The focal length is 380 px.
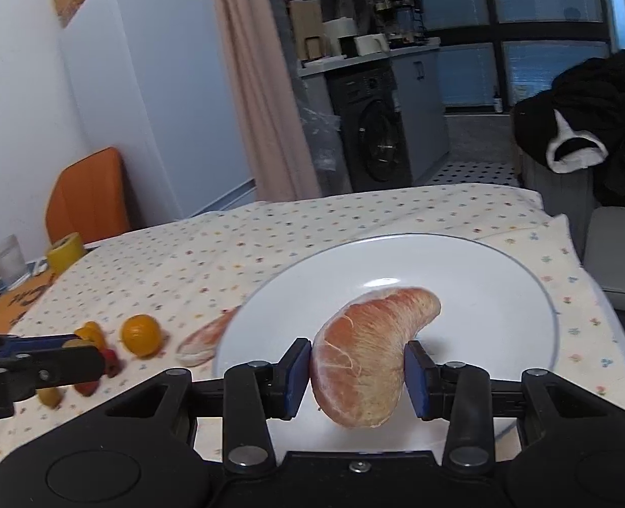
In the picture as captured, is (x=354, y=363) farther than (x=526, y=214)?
No

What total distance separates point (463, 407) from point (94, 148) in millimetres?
1538

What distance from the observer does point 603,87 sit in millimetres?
712

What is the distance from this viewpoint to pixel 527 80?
6.851 ft

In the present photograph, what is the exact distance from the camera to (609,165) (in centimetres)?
76.3

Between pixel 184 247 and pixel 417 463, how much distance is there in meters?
0.474

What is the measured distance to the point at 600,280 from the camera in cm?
62.7

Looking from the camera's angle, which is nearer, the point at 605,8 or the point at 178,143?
the point at 178,143

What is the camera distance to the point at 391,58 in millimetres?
1887

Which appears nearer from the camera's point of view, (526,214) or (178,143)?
(526,214)

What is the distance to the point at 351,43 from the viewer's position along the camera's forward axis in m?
1.834

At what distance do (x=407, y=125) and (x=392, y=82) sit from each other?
0.296 meters

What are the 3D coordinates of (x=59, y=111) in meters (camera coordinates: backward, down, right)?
(-1.172, -0.553, -1.022)

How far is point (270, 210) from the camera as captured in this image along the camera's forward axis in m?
0.533

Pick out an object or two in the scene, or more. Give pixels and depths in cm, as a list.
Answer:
- peeled pomelo segment [366,358]: 12.7 cm
- plate [489,286]: 23.4 cm

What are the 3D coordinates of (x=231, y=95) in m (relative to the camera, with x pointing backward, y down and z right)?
(-1.187, -0.536, -0.285)

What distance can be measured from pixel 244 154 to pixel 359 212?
927 mm

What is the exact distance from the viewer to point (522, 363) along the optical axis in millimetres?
174
